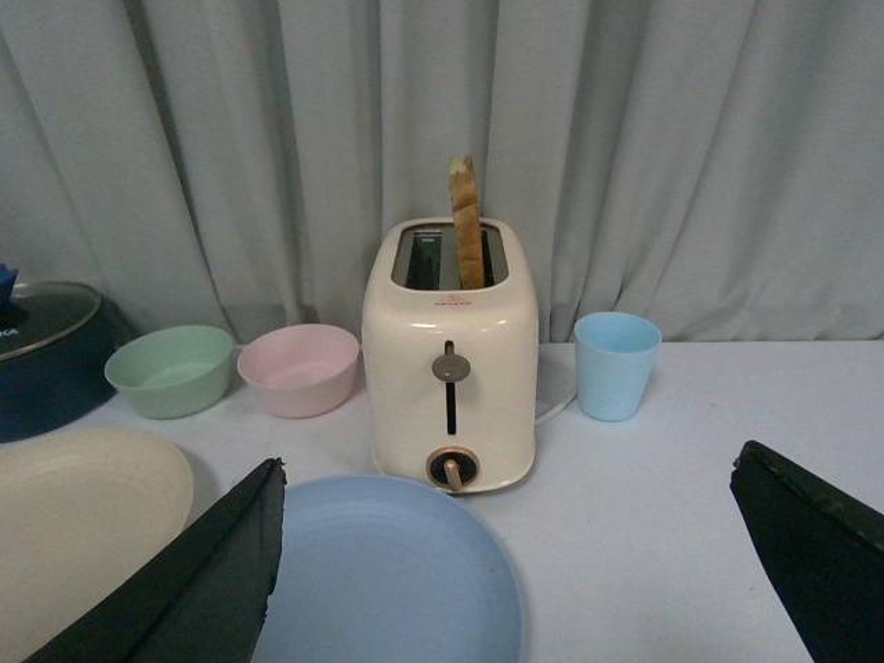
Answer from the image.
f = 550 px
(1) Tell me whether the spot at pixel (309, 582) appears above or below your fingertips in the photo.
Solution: below
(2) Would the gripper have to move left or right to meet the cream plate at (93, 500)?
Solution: left
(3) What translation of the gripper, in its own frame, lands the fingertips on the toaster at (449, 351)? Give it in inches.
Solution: 0.2 in left, then 4.6 in down, then 9.0 in forward
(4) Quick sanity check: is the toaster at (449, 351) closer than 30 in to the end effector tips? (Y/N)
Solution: Y
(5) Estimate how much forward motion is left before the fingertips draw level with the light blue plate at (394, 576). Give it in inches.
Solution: 6.4 in
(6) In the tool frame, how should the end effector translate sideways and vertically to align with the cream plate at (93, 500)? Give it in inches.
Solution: 11.2 in left, then 10.1 in down
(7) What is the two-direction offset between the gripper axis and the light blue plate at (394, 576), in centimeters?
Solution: 4.1 cm left, then 25.4 cm down
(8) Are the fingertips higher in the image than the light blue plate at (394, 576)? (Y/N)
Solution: Y
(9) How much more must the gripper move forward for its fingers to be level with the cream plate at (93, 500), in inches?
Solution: 9.1 in
